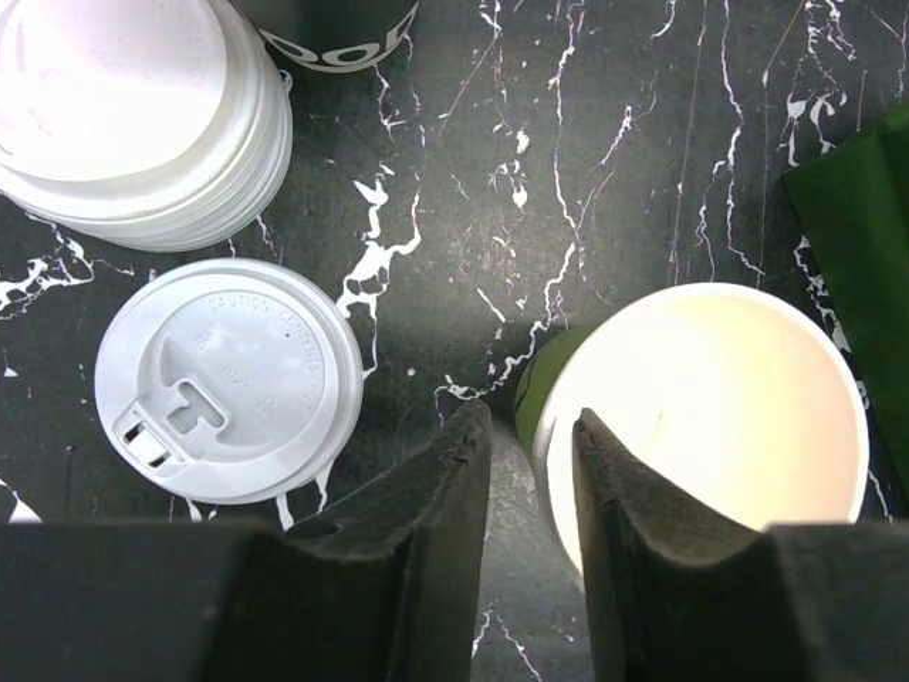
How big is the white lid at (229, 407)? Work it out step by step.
True size ~ 8.7 cm
Edges: (229, 259), (229, 503)
Apparent size = 503 - 259 = 244 px
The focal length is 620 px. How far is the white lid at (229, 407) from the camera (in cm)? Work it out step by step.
Depth = focal length * true size / apparent size = 620 * 8.7 / 244 = 22.1 cm
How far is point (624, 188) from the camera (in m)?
0.26
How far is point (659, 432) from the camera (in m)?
0.25
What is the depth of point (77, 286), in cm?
21.6
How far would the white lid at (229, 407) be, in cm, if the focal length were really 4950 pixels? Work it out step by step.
Depth = focal length * true size / apparent size = 4950 * 8.7 / 244 = 176.5 cm
